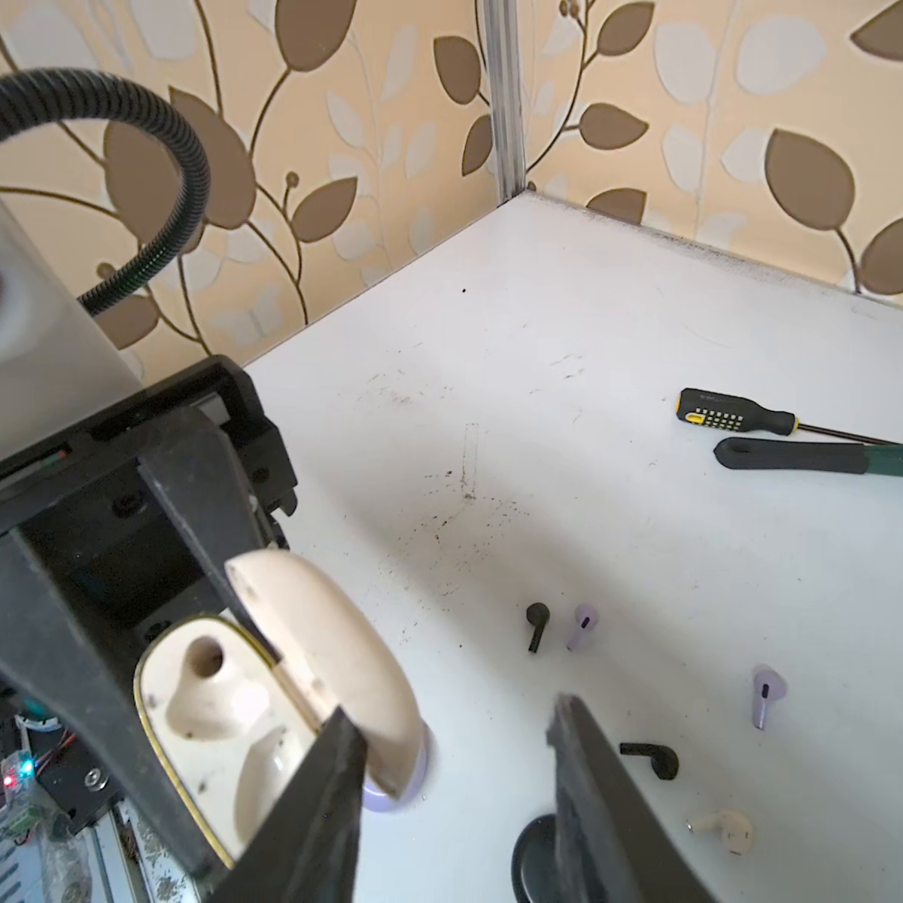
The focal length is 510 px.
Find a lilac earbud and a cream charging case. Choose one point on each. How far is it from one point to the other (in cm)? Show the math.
Lilac earbud: at (584, 628), depth: about 34.9 cm
Cream charging case: at (238, 709), depth: about 9.9 cm
Offset across the image: about 14.9 cm
Depth offset = 34.9 - 9.9 = 25.0 cm
Straight-line distance = sqrt(offset across the image^2 + depth offset^2) = sqrt(14.9^2 + 25.0^2) = 29.1 cm
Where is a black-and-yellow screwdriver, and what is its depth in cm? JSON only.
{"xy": [709, 408], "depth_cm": 43.4}
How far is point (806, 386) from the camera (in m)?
0.47
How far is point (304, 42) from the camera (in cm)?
56.5
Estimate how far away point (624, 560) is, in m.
0.38
